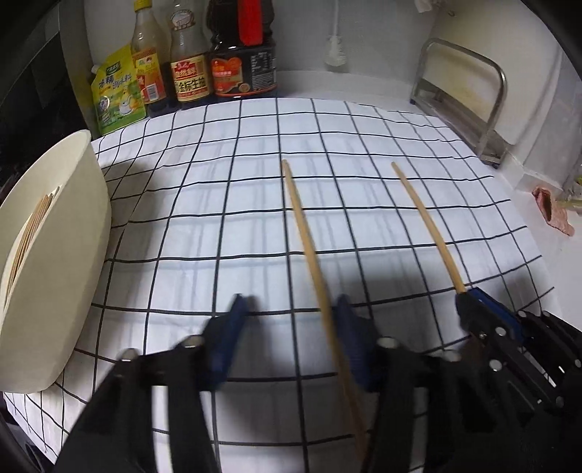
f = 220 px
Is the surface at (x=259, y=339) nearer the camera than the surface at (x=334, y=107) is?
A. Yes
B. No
A. Yes

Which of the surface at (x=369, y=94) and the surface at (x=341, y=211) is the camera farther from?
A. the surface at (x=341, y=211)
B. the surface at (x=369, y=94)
B. the surface at (x=369, y=94)

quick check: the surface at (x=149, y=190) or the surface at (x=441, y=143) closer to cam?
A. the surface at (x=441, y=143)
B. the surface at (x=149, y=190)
B. the surface at (x=149, y=190)

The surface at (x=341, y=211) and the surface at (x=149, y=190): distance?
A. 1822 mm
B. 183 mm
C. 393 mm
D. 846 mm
B. 183 mm

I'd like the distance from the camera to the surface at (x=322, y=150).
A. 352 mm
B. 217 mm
B. 217 mm

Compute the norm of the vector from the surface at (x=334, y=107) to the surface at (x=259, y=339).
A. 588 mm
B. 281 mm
B. 281 mm

